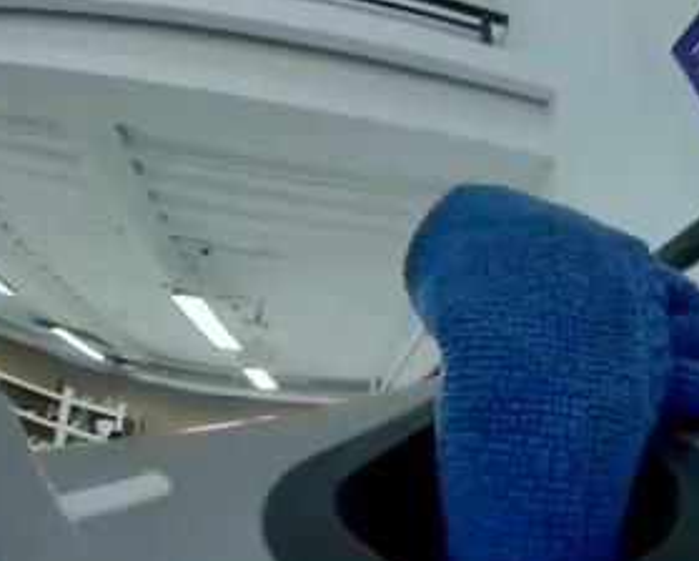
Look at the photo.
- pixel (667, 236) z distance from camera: 59.2 centimetres
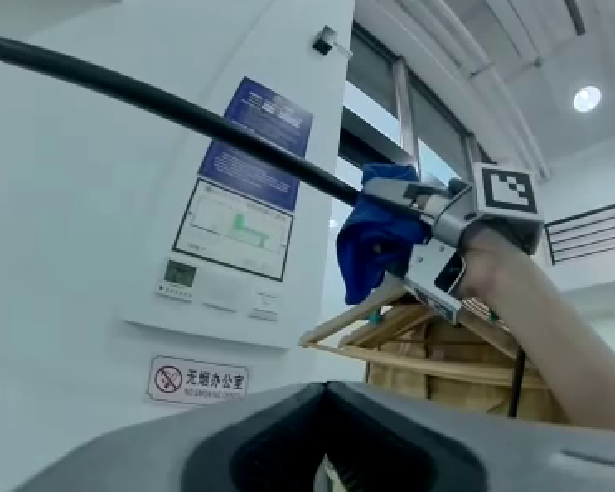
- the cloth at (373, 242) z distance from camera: 28.4 centimetres
